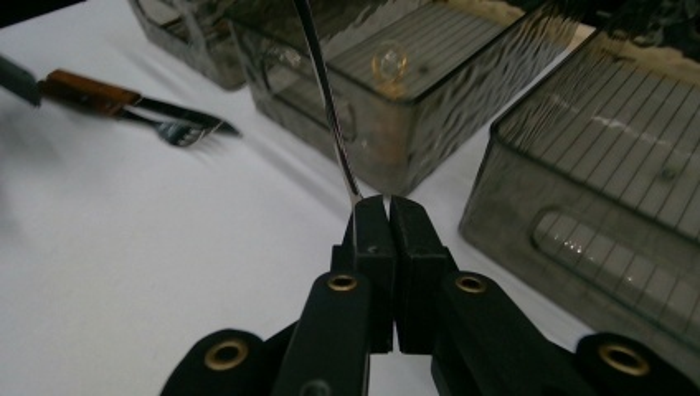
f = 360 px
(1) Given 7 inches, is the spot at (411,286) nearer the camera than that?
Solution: Yes.
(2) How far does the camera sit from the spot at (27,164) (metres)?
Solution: That's 0.265 metres.
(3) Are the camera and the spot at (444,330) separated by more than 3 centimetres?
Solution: Yes.
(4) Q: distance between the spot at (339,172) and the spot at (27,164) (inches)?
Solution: Close to 9.2 inches.
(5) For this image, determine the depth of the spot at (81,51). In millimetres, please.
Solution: The depth is 362 millimetres.
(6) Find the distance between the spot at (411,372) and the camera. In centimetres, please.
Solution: 16.5 centimetres.
